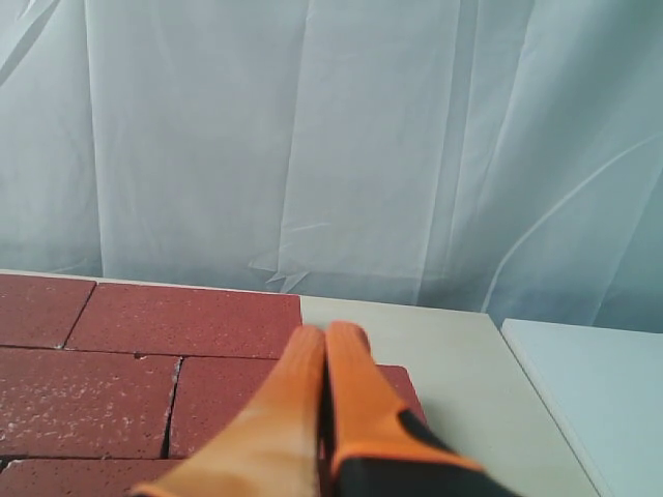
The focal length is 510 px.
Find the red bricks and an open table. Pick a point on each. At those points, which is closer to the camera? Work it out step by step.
Red bricks: at (186, 319), depth: about 56.0 cm
Open table: at (445, 351), depth: about 67.3 cm
Compare the depths: 56.0 < 67.3
Answer: red bricks
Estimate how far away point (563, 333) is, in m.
0.730
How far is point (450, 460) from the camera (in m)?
0.068
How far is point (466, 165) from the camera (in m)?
0.705
